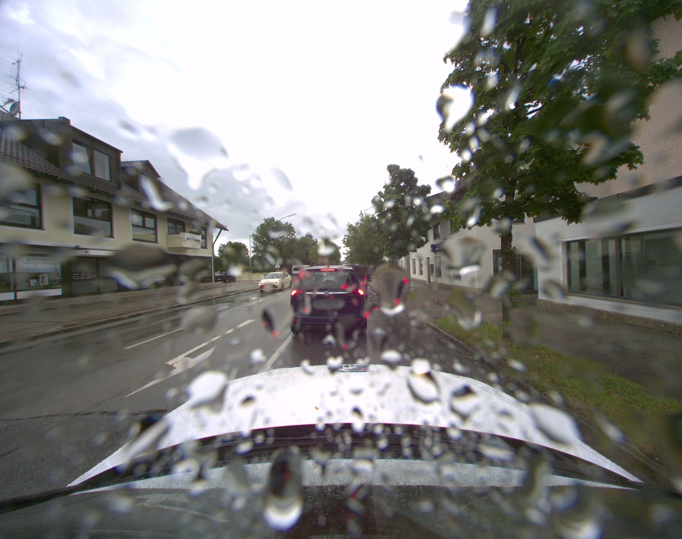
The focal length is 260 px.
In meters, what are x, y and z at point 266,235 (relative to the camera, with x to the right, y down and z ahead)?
(-13.92, -5.60, 44.65)

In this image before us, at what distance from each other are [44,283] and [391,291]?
709 inches

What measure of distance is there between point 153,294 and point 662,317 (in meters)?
22.3

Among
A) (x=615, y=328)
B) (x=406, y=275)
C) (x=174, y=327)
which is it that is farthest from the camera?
(x=406, y=275)

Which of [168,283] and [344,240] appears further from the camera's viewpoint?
[344,240]

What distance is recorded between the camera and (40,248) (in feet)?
39.9

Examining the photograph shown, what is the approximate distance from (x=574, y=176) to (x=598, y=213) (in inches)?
162

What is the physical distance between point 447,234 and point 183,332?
15786 millimetres

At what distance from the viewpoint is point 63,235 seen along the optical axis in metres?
13.1

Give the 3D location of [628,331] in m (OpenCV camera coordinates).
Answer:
(5.78, 1.28, 5.21)

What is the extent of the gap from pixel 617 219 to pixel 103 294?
22.6 meters

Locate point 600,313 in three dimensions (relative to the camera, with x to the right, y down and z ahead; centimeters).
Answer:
(648, 115, 650)

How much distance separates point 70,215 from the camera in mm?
13452

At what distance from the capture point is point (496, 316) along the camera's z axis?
24.6 feet

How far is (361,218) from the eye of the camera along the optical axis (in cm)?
4564

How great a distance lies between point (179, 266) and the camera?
2672cm

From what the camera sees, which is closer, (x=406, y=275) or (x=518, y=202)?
(x=518, y=202)

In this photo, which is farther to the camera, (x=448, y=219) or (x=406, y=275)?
(x=406, y=275)

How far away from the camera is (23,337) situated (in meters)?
6.53

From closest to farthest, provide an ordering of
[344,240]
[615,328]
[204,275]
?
1. [615,328]
2. [204,275]
3. [344,240]

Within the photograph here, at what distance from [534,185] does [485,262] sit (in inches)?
401

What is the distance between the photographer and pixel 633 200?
5.65m

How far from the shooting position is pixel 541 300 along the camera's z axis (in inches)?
337
